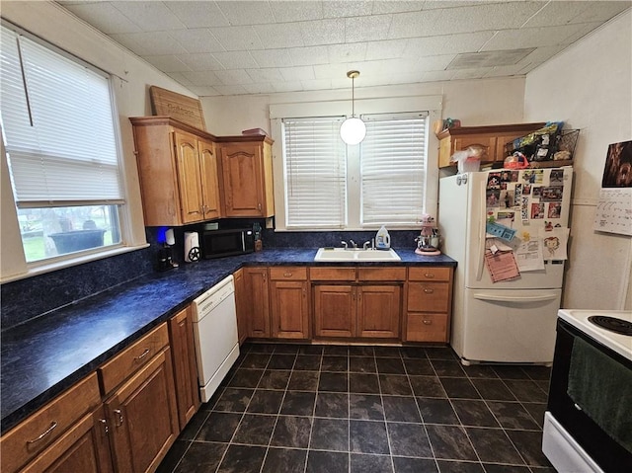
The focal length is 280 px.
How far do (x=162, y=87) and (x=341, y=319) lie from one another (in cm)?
274

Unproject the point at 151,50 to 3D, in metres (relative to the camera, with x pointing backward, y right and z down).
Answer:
(-2.13, -1.26, -1.43)

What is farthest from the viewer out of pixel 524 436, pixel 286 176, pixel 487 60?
pixel 286 176

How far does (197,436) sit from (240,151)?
7.97 ft

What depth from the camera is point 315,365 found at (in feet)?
8.08

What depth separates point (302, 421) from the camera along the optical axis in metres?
1.85

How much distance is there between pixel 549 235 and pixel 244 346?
285 cm

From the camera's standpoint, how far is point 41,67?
1.55 m

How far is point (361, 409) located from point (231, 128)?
3.01 meters

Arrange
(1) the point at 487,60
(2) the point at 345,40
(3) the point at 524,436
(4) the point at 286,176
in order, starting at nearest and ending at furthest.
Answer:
(3) the point at 524,436, (2) the point at 345,40, (1) the point at 487,60, (4) the point at 286,176

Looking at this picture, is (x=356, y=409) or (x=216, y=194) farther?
(x=216, y=194)

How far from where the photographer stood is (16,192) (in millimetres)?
1416

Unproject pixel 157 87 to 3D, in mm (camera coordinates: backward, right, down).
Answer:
(-2412, -1381, -1300)

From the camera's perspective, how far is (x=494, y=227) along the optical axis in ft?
7.10

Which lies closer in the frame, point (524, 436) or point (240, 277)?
point (524, 436)

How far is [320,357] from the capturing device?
8.48 ft

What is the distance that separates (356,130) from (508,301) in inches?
74.6

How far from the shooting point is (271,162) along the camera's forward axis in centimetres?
312

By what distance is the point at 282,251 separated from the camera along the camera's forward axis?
312cm

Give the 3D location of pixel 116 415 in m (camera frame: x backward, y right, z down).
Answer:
(-1.19, -0.86, 0.77)

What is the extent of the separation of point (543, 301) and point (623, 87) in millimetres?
1580

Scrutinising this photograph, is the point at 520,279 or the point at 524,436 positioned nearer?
the point at 524,436

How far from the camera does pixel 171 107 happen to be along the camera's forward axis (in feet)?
8.34
